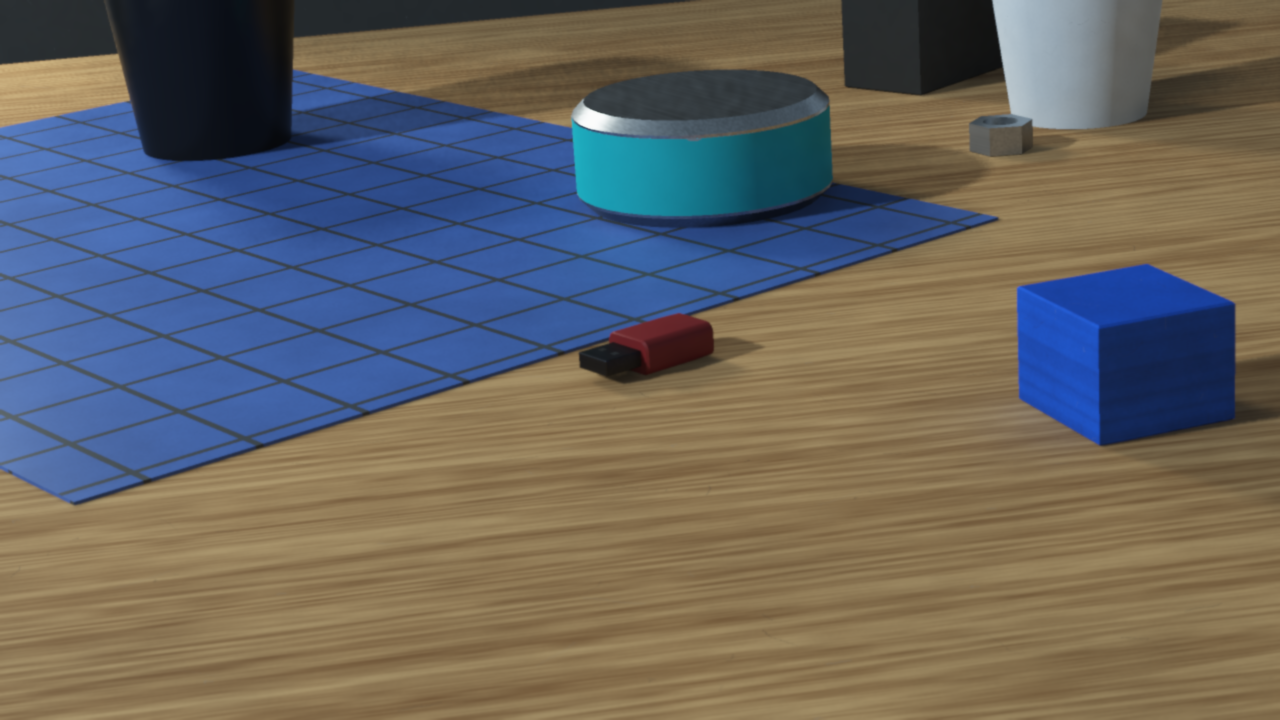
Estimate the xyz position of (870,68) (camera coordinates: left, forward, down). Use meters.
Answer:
(-0.089, 1.010, -0.113)

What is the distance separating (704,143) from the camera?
0.818 meters

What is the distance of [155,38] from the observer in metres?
0.950

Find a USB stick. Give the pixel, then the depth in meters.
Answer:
(651, 346), 0.690 meters

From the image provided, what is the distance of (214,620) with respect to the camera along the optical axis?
0.554 m

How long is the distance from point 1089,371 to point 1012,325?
0.098 metres

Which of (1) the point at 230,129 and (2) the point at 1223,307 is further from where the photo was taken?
(1) the point at 230,129

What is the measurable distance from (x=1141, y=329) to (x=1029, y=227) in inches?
7.78

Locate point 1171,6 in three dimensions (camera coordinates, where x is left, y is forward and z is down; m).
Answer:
(-0.232, 1.138, -0.154)

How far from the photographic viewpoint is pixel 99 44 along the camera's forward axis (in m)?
1.307

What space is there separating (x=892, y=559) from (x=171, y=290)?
1.039 ft

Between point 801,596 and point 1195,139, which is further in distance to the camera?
point 1195,139

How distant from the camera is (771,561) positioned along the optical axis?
1.854ft

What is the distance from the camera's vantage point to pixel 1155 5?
36.36 inches

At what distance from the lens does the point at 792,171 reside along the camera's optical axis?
0.832 metres

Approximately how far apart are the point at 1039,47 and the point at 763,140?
0.488 feet

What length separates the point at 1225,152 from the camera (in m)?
0.884

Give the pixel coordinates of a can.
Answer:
[702,148]
